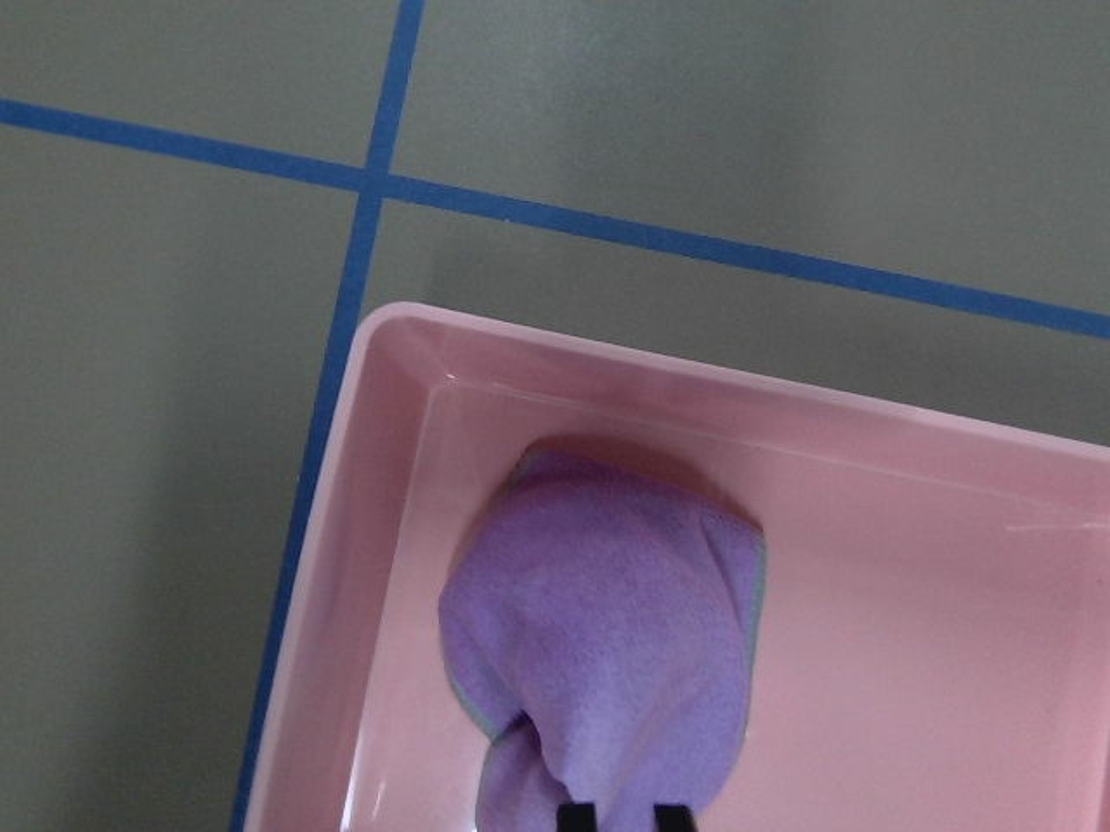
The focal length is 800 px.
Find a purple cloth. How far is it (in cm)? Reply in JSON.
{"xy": [599, 602], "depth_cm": 25.3}
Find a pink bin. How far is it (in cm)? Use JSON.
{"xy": [933, 650], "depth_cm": 32.3}
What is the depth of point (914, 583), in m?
0.33
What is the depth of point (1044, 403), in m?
0.33
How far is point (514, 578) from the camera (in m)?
0.27
